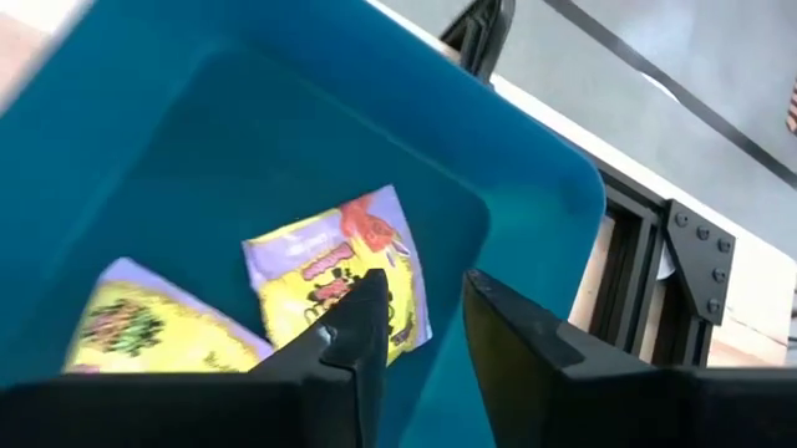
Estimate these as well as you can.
(1) vertical offset of the blue tray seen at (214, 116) from the tool axis in the end effector's frame?
(1) down by 36 mm
(2) up by 36 mm
Solution: (2)
(2) What is the fingertip distance to the yellow candy packet seen at (308, 259)?
(1) 85 mm
(2) 291 mm
(3) 157 mm
(4) 540 mm
Solution: (1)
(3) How much more must the gripper move forward for its fingers to be level with the blue tray?
(1) 151 mm
(2) 91 mm
Solution: (2)
